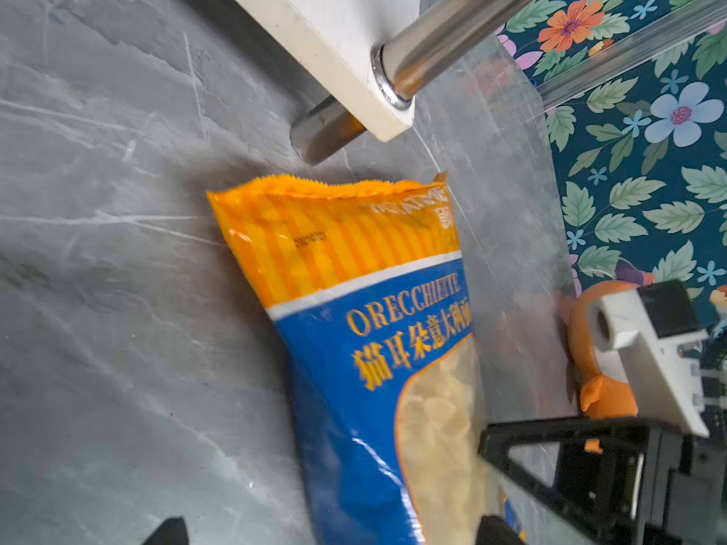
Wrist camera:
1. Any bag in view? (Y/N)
Y
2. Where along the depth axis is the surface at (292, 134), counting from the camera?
~23.6 centimeters
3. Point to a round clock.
not visible
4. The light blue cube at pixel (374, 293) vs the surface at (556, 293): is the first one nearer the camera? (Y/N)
not in the image
